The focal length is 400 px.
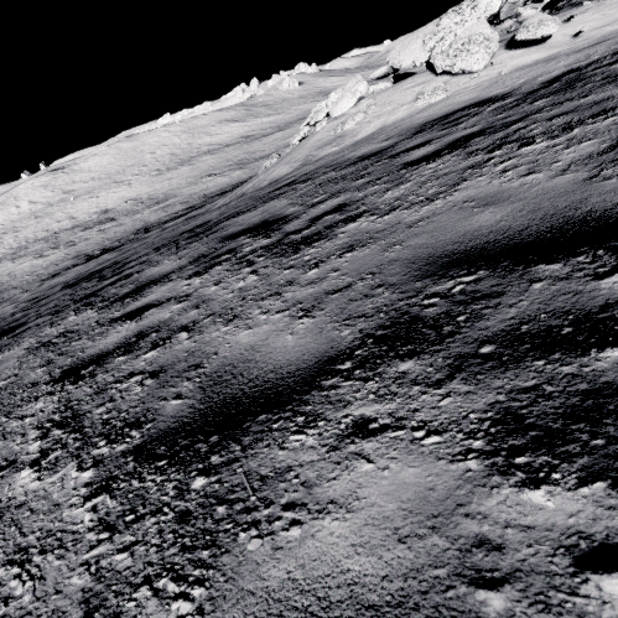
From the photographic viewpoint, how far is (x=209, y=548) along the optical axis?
1.12 metres

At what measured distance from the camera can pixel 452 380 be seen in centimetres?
130

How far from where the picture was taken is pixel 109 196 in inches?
2118

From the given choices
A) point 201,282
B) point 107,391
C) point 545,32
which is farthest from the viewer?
point 545,32

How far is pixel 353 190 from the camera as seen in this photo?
4.79 metres

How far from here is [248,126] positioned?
66.7m

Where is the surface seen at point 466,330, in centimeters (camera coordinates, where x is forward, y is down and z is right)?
(152, 8, 61)

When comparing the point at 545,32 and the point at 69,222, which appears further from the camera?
the point at 69,222

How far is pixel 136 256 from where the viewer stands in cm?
926

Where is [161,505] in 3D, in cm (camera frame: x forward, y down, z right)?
(137, 70, -52)

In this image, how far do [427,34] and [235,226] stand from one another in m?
7.90

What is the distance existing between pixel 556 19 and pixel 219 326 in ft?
31.8

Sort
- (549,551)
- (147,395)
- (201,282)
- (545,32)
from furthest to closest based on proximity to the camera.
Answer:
(545,32)
(201,282)
(147,395)
(549,551)

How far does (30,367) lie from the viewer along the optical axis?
4.16 metres

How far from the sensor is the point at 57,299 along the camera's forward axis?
908 centimetres

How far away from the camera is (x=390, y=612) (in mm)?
779

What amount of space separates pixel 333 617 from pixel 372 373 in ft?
2.78

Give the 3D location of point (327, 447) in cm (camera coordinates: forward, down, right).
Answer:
(128, 46, 6)

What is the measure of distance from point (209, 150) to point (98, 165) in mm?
24065

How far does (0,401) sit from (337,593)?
3.81 meters

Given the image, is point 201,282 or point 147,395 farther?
point 201,282

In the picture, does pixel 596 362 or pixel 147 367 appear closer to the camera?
pixel 596 362

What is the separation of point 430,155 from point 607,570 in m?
4.57
